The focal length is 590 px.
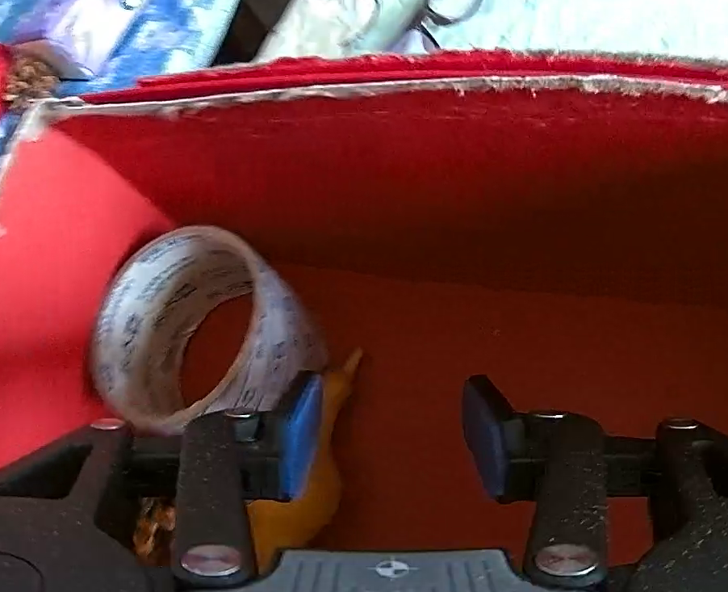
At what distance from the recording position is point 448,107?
0.463 ft

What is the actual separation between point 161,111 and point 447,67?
91mm

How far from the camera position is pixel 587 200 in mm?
164

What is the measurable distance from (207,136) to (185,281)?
9.7 cm

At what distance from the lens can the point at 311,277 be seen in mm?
277

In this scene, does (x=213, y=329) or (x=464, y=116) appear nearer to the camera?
(x=464, y=116)

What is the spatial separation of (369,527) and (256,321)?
0.09m

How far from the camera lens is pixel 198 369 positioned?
0.924 feet

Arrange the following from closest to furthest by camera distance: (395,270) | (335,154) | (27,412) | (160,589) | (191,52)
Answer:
(160,589), (335,154), (27,412), (395,270), (191,52)

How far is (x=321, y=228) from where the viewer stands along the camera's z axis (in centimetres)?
23.4

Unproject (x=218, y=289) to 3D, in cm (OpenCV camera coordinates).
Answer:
(-6.9, -0.2, 27.9)

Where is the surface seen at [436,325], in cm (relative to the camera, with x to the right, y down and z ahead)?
(3.0, 1.3, 25.0)

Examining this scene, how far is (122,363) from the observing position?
0.24 m

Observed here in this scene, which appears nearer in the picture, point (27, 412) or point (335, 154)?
point (335, 154)

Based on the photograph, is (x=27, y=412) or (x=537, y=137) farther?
(x=27, y=412)

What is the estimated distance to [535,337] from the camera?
0.23 meters

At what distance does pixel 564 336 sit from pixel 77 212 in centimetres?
19.9

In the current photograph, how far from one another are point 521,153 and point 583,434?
0.286 ft

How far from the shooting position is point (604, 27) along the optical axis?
279 millimetres

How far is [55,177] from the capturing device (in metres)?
0.21

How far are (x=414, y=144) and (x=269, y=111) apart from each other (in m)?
0.04

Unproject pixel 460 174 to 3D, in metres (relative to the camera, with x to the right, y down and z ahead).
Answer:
(0.028, -0.035, 0.170)

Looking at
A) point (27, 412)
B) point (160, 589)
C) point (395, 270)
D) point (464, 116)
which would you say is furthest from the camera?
point (395, 270)
